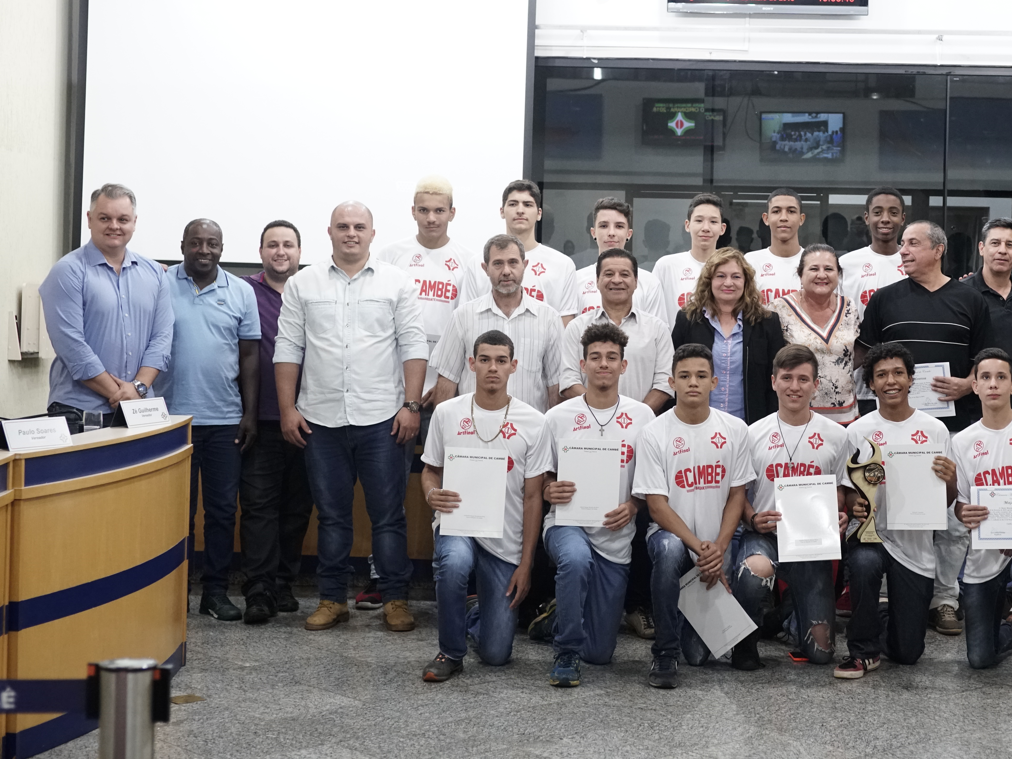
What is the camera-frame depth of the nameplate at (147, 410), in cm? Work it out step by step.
Opposite edges: (122, 414), (167, 410)
Real size across the line of sight ~ 16.0 cm
Apparent size = sqrt((167 - 122)**2 + (414 - 410)**2) = 45 px
Focal length ~ 1920 px
Distance = focal length * real size / apparent size = 1920 * 16.0 / 45 = 682.7 cm
